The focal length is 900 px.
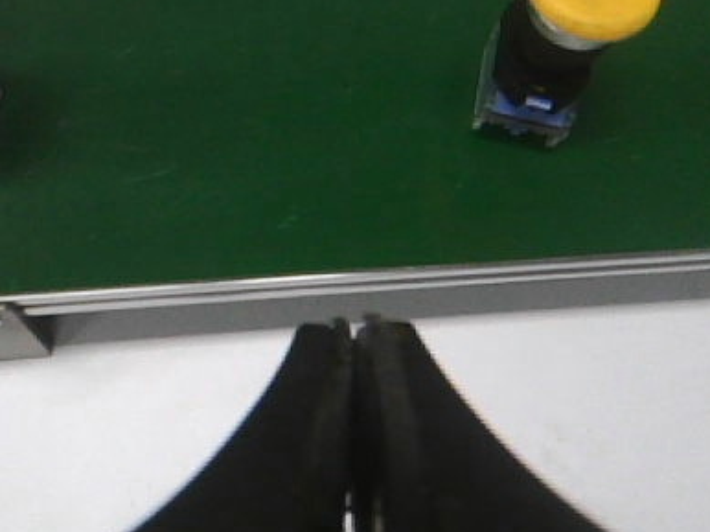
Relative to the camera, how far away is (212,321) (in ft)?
1.13

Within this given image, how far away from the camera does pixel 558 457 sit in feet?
1.13

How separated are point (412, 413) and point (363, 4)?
0.24 meters

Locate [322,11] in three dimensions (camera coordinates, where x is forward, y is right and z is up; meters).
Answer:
(0.308, -0.011, 0.088)

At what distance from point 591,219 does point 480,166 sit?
4.0cm

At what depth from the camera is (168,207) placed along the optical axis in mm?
281

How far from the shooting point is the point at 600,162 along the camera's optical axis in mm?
302

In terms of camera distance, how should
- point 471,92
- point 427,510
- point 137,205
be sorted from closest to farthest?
point 427,510 < point 137,205 < point 471,92

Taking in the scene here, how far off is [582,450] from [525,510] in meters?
0.28

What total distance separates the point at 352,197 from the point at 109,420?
0.402 ft

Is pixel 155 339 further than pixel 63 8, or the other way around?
pixel 155 339

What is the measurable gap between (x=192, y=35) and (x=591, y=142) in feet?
0.46

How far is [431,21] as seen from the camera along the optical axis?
1.021 ft

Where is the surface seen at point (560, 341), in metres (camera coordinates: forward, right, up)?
(0.358, 0.080, -0.029)

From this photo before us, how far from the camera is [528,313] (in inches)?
14.16

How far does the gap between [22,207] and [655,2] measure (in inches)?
7.57

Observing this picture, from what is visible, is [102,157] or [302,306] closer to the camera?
[102,157]

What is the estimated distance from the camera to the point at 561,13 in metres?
0.23

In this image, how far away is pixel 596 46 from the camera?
0.25m

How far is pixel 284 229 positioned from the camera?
283 millimetres

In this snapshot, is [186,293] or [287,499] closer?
[287,499]

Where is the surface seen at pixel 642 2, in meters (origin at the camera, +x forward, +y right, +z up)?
(0.231, 0.075, 0.069)

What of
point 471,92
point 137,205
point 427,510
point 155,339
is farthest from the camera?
point 155,339
